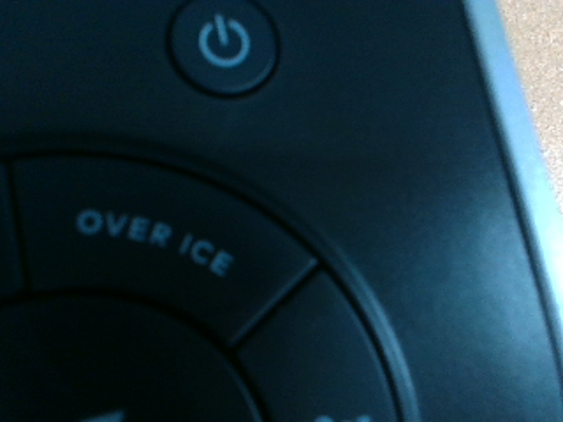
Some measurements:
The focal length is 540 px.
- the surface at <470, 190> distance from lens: 0.063 metres.
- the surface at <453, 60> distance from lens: 0.066 metres.
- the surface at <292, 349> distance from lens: 0.056 metres.
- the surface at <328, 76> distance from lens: 0.062 metres.
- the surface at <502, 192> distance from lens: 0.064 metres.
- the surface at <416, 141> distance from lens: 0.063 metres.
